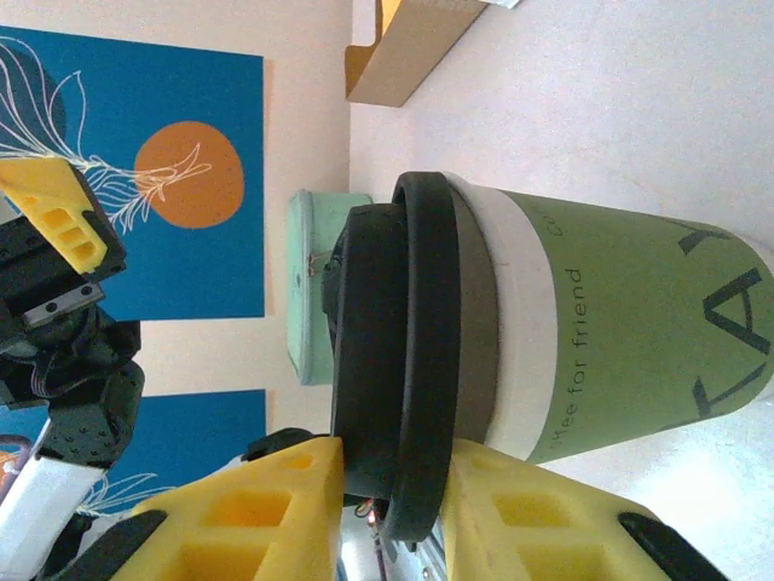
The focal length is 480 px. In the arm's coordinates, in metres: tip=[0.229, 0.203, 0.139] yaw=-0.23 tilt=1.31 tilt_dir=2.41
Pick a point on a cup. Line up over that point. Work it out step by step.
Cup: at (605, 339)
Spot straight below the gripper: (391, 460)
Gap right in the image ≈ 0.001 m
Gap up in the image ≈ 0.023 m
Image right, in the arm's axes = (cos(yaw), sin(yaw)) = (cos(-0.23), sin(-0.23)) = (0.974, -0.228)
Image up, in the arm's axes = (-sin(yaw), cos(yaw)) = (0.228, 0.974)
Move = gap right × image right + gap up × image up = 0.001 × (0.974, -0.228) + 0.023 × (0.228, 0.974) = (0.006, 0.022) m
New position = tip + move = (0.229, 0.203) + (0.006, 0.022) = (0.235, 0.225) m
Length of the move = √(0.006² + 0.022²) = 0.023 m
Lined up already (within 0.02 m)? 0.023 ≥ 0.02, so no
